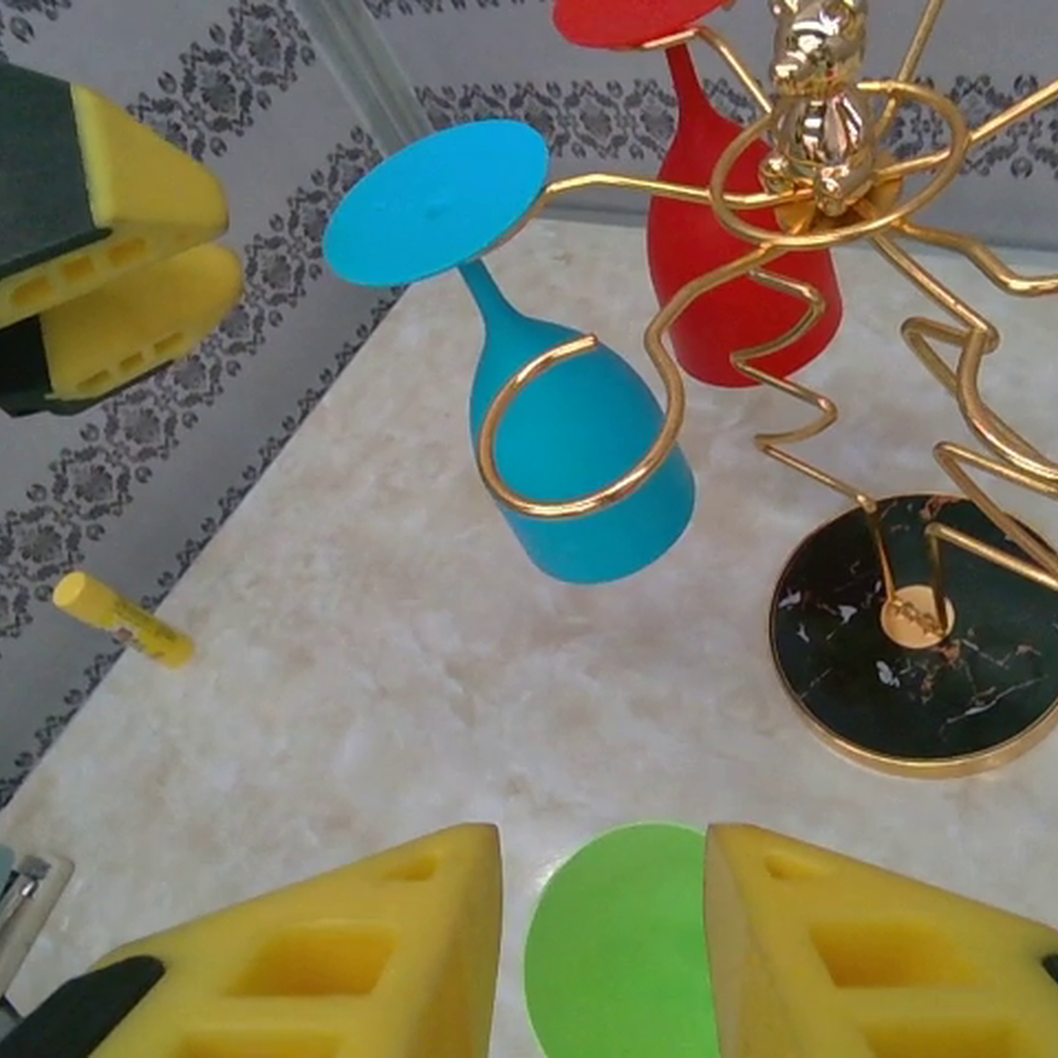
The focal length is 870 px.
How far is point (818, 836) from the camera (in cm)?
42.1
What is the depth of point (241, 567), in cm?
67.6
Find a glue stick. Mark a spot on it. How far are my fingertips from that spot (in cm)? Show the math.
Where the fingertips would meet: pixel (603, 866), depth ≈ 9.3 cm
Glue stick: pixel (80, 596), depth ≈ 56.5 cm
Ahead = object depth - fingertip depth = 56.5 - 9.3 = 47.2 cm
Right of the fingertips ≈ -34.1 cm
Down from the fingertips ≈ 0.3 cm
Straight-line distance = √(ahead² + right² + down²) = √(47.2² + (-34.1)² + 0.3²) = 58.2 cm
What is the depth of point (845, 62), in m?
0.21
